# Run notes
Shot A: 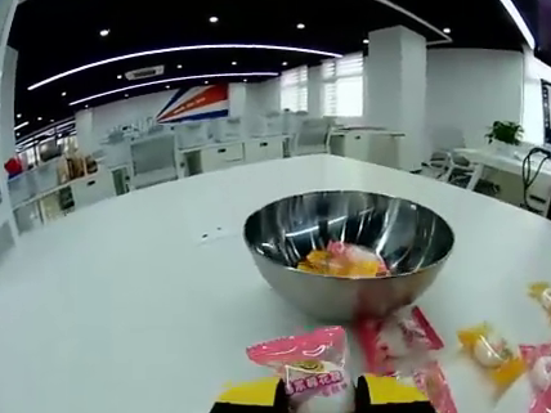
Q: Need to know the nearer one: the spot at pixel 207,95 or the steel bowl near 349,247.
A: The steel bowl near 349,247 is nearer the lens.
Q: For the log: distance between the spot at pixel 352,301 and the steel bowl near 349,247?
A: Just about 115 mm.
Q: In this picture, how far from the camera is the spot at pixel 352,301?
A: Looks like 178 mm.
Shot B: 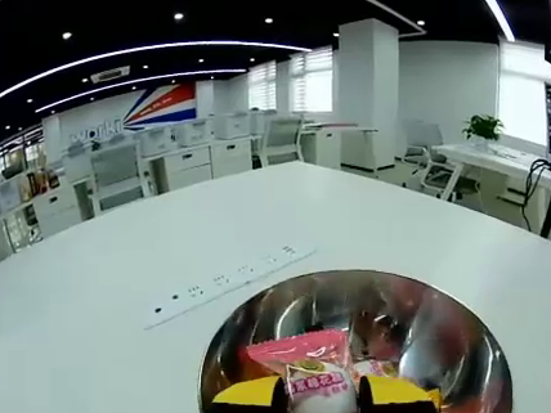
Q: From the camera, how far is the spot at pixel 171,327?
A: It's 295 mm away.
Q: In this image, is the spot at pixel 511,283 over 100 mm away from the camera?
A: Yes
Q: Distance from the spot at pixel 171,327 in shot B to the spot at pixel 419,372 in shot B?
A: Around 277 mm, point to point.
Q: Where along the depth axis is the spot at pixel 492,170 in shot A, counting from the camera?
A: That's 1928 mm.
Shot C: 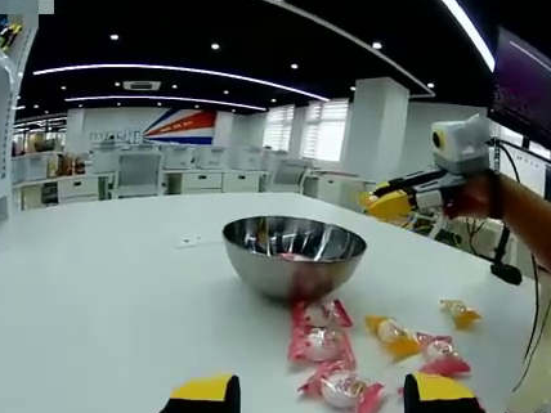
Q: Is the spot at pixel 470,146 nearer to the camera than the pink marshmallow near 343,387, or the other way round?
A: The pink marshmallow near 343,387 is nearer the lens.
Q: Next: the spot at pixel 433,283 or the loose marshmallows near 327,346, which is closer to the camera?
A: The loose marshmallows near 327,346 are the nearer one.
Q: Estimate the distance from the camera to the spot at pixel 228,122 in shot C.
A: It's about 6826 mm away.
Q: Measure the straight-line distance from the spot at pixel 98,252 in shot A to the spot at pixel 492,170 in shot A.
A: Around 2801 mm, point to point.
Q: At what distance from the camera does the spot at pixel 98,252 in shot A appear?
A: Maybe 449 mm.
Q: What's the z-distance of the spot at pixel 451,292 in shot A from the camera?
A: 255 mm, roughly.
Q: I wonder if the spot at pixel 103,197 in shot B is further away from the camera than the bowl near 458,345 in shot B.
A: Yes
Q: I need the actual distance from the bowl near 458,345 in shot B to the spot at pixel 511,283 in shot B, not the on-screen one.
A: Best guess: 268 mm.
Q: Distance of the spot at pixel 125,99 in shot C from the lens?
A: About 6178 mm.
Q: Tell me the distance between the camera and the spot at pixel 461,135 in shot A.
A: That's 2304 mm.
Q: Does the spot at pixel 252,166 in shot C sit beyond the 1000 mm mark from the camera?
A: Yes
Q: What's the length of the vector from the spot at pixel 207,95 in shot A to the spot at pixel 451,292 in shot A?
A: roughly 7823 mm
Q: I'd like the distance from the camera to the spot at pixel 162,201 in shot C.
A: Roughly 967 mm from the viewpoint.
